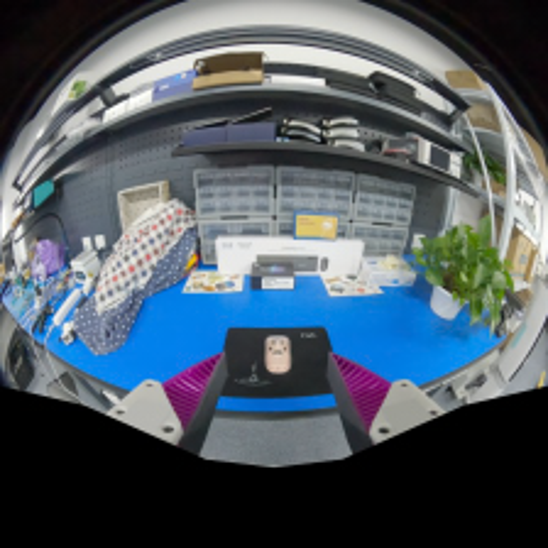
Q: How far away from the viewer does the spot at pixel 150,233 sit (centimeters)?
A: 64.8 centimeters.
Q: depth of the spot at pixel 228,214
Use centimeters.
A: 75.7 centimeters.
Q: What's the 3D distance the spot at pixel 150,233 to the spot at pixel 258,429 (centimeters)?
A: 114.3 centimeters.
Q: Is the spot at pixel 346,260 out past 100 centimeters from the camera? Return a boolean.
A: False
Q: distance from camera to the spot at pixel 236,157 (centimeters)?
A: 78.8 centimeters.
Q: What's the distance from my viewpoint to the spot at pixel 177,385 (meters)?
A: 0.099 meters.
